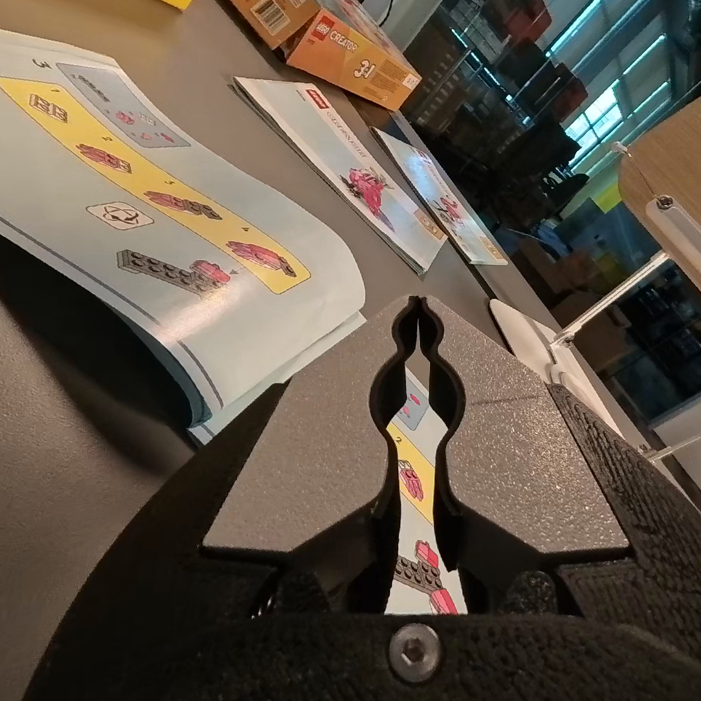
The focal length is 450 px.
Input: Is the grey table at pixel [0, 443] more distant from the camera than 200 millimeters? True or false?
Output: false
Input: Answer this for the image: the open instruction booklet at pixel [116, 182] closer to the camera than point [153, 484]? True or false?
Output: false
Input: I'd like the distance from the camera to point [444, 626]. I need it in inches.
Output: 2.0 inches
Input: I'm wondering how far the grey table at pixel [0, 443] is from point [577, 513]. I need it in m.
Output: 0.133 meters
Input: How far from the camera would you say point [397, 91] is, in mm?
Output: 603 millimeters
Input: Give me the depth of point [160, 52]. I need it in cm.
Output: 29.9 centimeters
